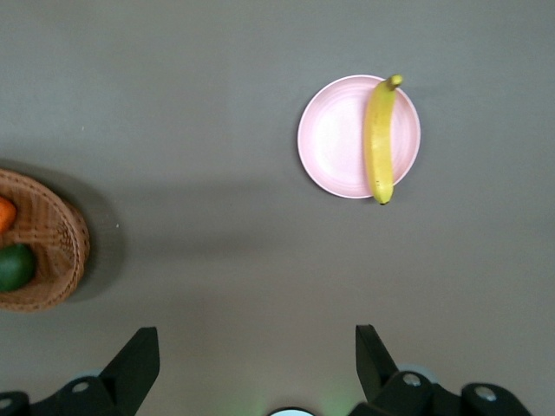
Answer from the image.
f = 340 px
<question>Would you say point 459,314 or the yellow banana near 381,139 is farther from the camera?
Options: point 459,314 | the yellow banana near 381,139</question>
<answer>point 459,314</answer>
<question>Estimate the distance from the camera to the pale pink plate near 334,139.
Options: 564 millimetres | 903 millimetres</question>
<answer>564 millimetres</answer>
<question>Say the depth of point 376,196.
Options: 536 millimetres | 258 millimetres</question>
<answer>536 millimetres</answer>
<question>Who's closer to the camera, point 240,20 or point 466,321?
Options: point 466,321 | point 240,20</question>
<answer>point 240,20</answer>
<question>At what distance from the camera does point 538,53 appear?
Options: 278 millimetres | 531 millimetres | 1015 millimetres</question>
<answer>531 millimetres</answer>
